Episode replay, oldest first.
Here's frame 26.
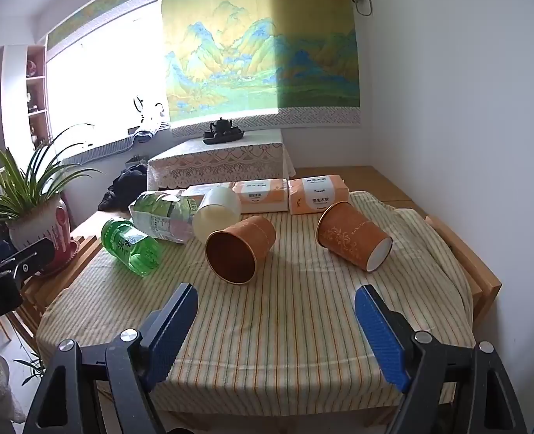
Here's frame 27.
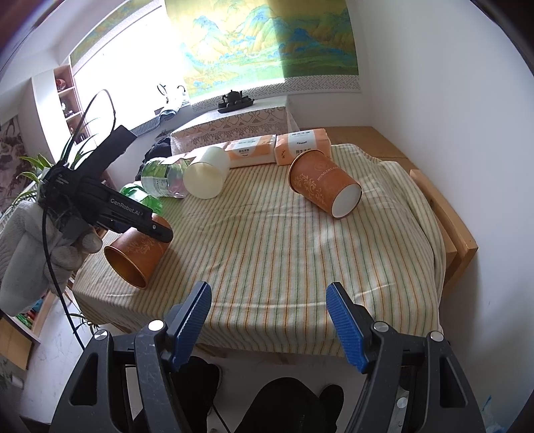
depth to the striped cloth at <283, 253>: 9.5 inches
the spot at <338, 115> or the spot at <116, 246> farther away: The spot at <338, 115>
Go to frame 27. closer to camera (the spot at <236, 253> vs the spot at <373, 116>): The spot at <236, 253>
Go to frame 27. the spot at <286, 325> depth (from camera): 6.9 inches
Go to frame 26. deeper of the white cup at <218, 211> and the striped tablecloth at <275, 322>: The white cup
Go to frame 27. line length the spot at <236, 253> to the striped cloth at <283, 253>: 2.3 inches
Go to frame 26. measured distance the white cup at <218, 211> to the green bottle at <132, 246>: 5.4 inches
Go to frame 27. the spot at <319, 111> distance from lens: 59.3 inches
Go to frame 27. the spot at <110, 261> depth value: 8.4 inches
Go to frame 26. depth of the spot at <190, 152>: 46.0 inches
